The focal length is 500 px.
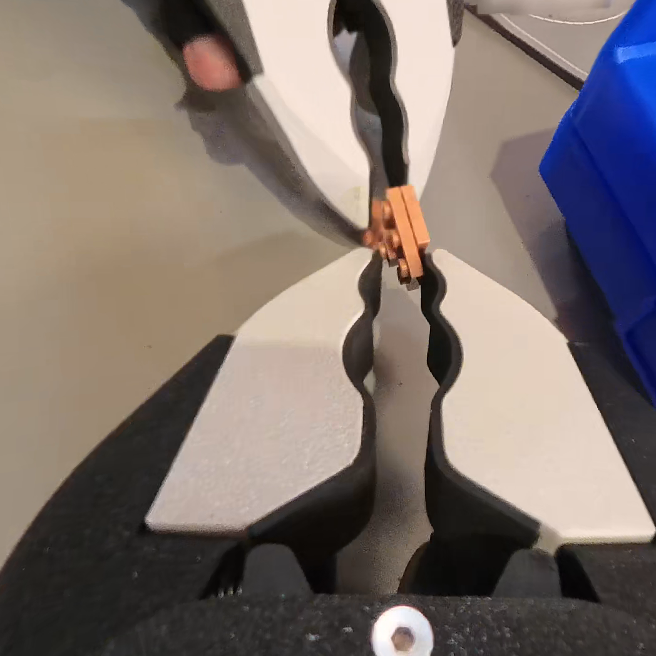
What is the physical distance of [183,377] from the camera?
0.09 meters

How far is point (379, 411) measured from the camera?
0.17 meters

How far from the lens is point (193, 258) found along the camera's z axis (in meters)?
0.19

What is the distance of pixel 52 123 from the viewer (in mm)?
208

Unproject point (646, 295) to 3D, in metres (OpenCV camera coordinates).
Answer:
(0.091, -0.010, 0.131)

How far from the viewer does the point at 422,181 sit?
0.544 feet

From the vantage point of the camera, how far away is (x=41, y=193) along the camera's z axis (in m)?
0.20

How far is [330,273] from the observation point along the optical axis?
115mm

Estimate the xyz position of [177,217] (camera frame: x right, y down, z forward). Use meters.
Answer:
(-0.053, -0.043, 0.194)

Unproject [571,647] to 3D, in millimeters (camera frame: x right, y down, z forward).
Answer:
(24, 31, 49)

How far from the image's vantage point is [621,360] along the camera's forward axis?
0.559 ft

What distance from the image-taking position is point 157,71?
0.22 m
